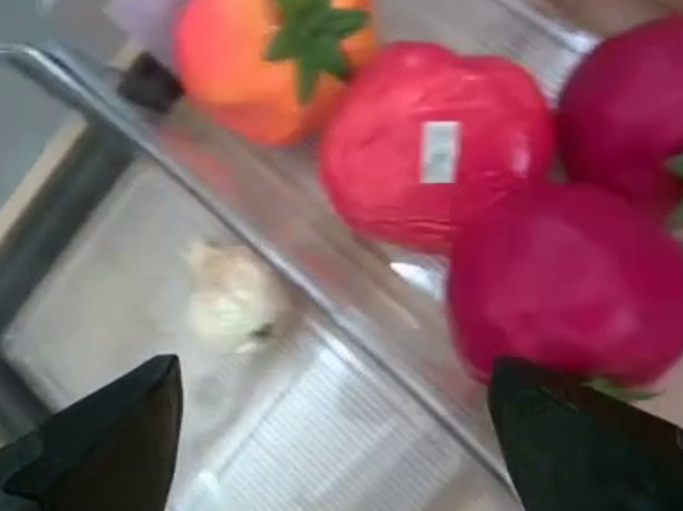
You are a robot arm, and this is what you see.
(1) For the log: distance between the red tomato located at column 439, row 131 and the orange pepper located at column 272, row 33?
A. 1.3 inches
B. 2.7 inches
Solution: B.
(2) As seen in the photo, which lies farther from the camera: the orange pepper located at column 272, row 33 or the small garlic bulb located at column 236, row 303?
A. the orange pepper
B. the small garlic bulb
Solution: B.
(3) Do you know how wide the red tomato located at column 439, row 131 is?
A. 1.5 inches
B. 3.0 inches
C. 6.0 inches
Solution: B.
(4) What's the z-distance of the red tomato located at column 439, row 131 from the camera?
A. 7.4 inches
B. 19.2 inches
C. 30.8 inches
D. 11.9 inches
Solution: A.
